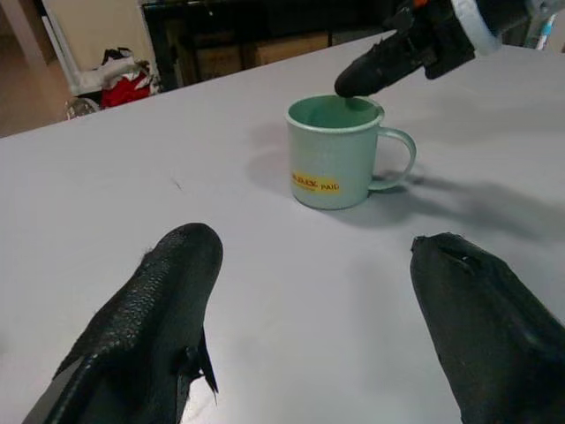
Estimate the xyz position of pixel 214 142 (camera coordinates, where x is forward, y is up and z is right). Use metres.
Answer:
(0.429, 0.085, -0.082)

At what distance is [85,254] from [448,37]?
0.307m

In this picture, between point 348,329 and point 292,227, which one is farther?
point 292,227

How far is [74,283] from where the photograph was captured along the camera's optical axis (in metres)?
0.263

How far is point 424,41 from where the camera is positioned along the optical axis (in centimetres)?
23.9

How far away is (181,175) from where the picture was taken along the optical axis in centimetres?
37.6

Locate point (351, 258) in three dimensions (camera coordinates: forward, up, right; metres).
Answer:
(0.268, -0.033, 0.050)

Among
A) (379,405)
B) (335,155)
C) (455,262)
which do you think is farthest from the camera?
(335,155)

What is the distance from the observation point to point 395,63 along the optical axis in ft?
0.829

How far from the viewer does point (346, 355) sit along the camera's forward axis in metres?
0.207

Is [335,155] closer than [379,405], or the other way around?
[379,405]

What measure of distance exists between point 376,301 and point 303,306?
4.8cm

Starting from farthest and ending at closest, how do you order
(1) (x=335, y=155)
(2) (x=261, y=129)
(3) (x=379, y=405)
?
(2) (x=261, y=129)
(1) (x=335, y=155)
(3) (x=379, y=405)

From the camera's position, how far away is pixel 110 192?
0.357 m

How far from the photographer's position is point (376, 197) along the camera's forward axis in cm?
32.7

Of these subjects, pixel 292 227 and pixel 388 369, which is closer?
pixel 388 369

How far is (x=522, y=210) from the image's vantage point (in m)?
0.303

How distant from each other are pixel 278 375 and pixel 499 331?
0.155 meters

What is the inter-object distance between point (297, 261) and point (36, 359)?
0.572ft

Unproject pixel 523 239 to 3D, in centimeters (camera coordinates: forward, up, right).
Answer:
(27.5, -1.9, 18.3)

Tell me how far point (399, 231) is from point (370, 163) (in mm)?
60

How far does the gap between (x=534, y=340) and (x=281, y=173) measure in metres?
0.316

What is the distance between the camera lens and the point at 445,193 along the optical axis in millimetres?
328
